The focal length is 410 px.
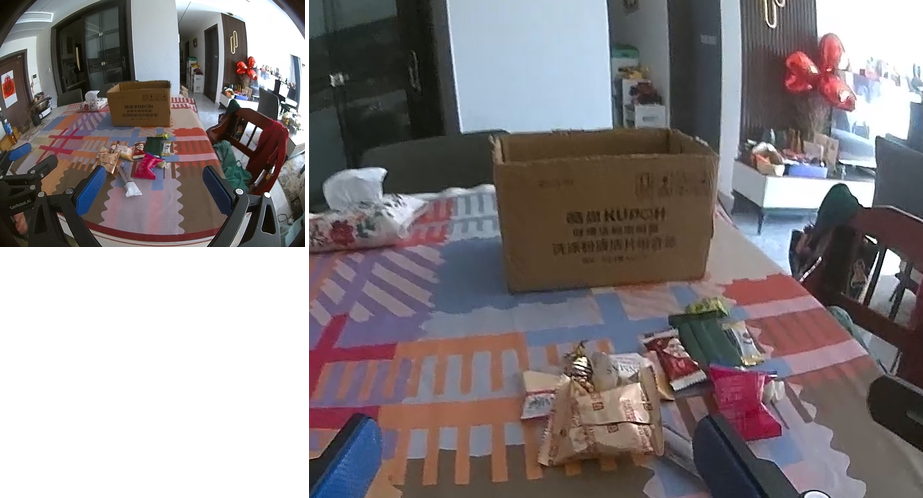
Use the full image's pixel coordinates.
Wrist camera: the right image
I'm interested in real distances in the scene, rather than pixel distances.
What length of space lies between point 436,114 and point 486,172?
2.709ft

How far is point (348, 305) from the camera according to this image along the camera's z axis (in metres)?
0.399

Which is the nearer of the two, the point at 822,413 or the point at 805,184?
the point at 822,413

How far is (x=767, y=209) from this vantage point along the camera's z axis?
2413 millimetres

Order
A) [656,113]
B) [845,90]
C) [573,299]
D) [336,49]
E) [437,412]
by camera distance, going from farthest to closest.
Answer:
[656,113], [845,90], [336,49], [573,299], [437,412]

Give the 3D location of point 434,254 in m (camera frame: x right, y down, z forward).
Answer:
(-0.245, 0.004, 0.518)

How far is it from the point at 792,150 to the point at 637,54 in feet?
7.339

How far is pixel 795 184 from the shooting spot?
7.750ft

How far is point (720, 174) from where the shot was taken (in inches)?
115.12

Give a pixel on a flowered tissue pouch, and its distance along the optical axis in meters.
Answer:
[360, 224], 0.518 meters

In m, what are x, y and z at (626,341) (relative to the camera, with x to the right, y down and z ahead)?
(0.011, 0.084, 0.368)

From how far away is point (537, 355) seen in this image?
34.4 cm

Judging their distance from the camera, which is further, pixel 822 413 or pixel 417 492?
pixel 822 413

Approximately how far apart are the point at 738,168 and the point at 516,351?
2474 mm

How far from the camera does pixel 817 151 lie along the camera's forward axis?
2483 millimetres

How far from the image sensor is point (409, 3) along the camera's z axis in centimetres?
123.3

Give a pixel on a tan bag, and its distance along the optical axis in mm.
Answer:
(602, 428), 239 mm

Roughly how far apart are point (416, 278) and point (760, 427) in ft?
1.361

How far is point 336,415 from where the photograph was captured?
0.254m

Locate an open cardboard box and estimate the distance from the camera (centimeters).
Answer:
(602, 214), 40.9 centimeters
